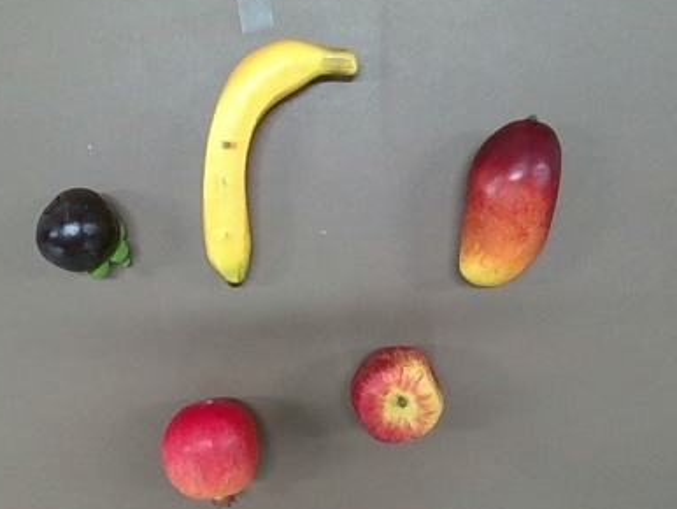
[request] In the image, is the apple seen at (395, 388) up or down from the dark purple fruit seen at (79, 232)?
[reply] down
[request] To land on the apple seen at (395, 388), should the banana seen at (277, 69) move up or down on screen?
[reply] down
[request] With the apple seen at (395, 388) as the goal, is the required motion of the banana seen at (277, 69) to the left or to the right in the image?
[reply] right
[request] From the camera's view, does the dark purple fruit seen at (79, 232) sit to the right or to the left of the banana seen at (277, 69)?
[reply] left
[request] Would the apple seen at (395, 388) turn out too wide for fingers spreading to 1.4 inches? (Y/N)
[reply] Y
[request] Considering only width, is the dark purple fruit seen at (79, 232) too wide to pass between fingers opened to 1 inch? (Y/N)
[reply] Y
